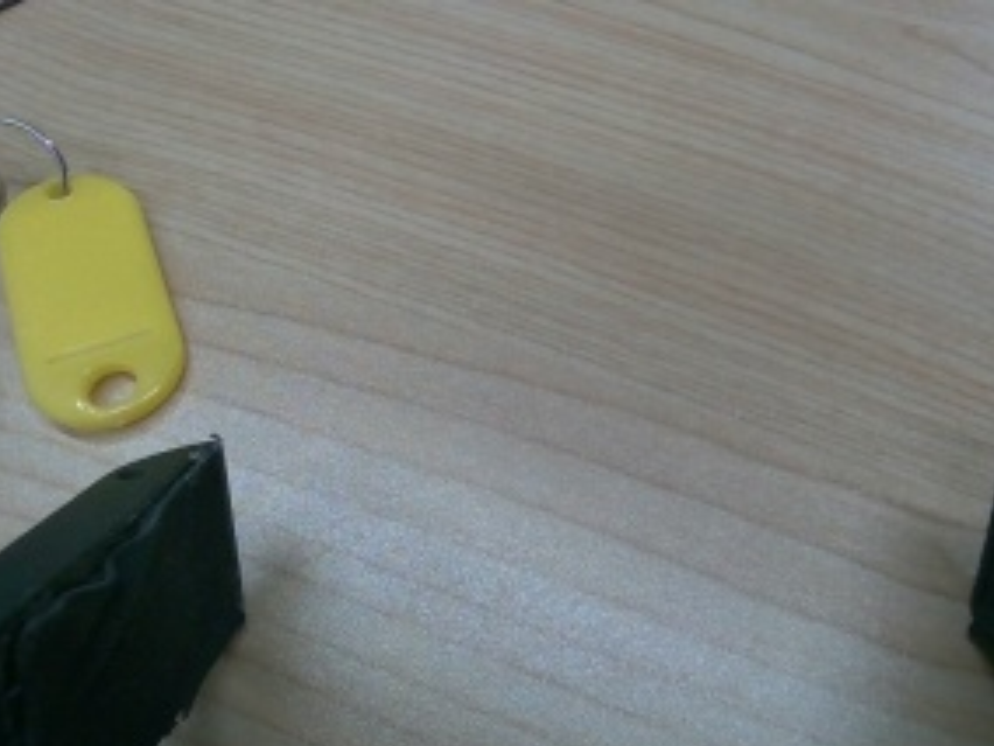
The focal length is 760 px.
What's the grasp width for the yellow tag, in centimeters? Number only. 2.1
